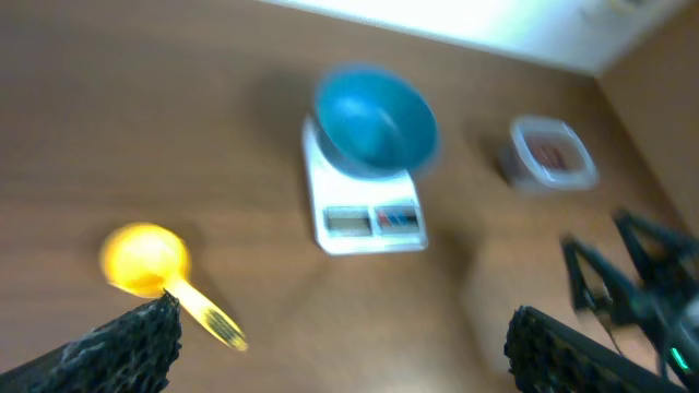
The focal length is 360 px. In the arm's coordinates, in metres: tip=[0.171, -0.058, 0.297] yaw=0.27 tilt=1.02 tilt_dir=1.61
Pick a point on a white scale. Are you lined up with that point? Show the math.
White scale: at (367, 212)
Where the gripper would land if lowered straight down: (239, 378)
Offset right in the picture ≈ 0.133 m
Offset up in the picture ≈ 0.200 m
Picture right, in the arm's axes = (cos(yaw), sin(yaw)) = (cos(0.27), sin(0.27)) = (0.964, 0.267)
Picture up, in the arm's axes = (-sin(yaw), cos(yaw)) = (-0.267, 0.964)
Move = offset right × picture right + offset up × picture up = 0.133 × (0.964, 0.267) + 0.200 × (-0.267, 0.964) = (0.075, 0.228) m
Goal = tip + move = (0.171, -0.058) + (0.075, 0.228) = (0.246, 0.170) m
Length of the move = √(0.075² + 0.228²) = 0.240 m
Lined up (within 0.02 m)? 0.240 ≥ 0.02, so no
